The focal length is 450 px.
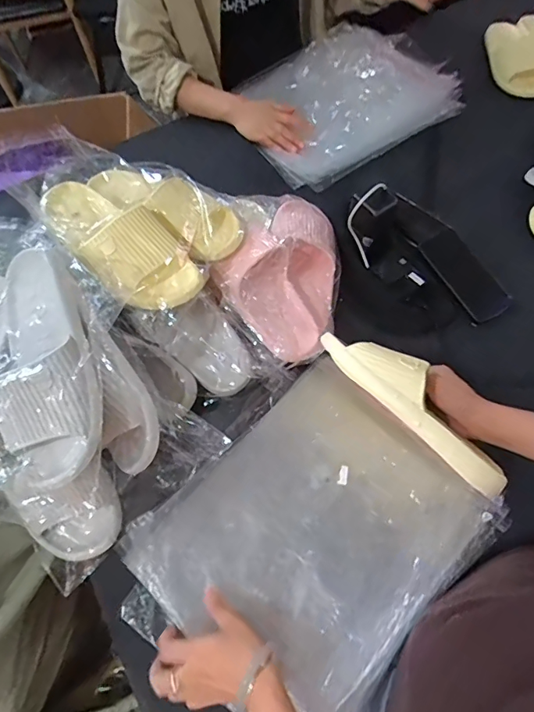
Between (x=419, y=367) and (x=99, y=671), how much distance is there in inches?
29.61

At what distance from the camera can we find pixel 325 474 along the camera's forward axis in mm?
597

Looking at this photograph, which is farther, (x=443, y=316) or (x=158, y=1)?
(x=158, y=1)

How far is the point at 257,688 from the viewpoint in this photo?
40.9 cm

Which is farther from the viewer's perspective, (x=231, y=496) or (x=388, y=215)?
(x=388, y=215)

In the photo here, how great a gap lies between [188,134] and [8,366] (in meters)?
0.738

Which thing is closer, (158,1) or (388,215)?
(388,215)

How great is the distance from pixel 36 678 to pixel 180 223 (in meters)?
0.664

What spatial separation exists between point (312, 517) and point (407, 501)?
0.123 m

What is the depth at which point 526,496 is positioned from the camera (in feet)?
1.830

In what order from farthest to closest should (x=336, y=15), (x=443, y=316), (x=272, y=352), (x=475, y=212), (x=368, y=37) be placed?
1. (x=336, y=15)
2. (x=368, y=37)
3. (x=475, y=212)
4. (x=443, y=316)
5. (x=272, y=352)

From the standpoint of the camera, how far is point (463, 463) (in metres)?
0.440

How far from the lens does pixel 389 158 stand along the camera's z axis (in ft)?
2.896

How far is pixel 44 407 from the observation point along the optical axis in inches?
18.72

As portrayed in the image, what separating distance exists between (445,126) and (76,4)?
2.015 m

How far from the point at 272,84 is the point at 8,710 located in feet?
3.701

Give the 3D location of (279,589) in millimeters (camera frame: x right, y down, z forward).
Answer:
(16, 282, 540)

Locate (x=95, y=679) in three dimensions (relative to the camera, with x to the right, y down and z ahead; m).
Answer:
(-0.290, 0.547, 0.755)

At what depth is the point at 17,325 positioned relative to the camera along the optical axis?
0.494 m

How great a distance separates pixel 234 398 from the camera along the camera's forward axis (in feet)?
2.161

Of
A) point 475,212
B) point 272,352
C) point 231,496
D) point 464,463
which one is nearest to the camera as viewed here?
point 464,463

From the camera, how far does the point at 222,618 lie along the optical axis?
490 millimetres

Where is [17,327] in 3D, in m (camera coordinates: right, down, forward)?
(-0.275, -0.031, 0.493)
